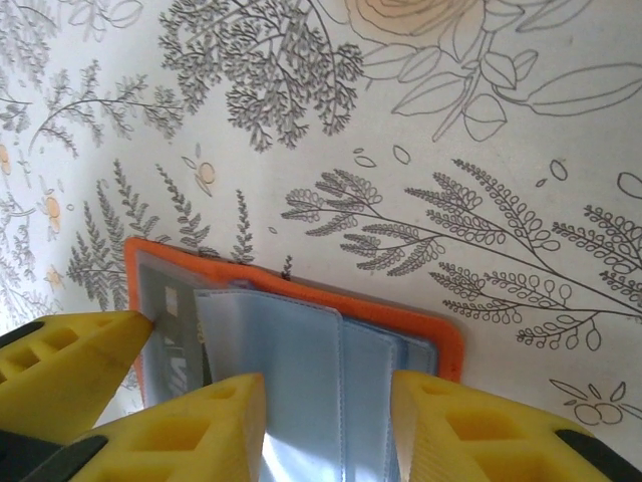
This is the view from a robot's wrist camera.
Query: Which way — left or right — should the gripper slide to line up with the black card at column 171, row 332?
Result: left
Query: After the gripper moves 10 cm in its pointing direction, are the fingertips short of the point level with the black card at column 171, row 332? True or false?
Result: false
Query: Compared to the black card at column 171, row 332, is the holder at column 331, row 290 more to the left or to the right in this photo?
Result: right
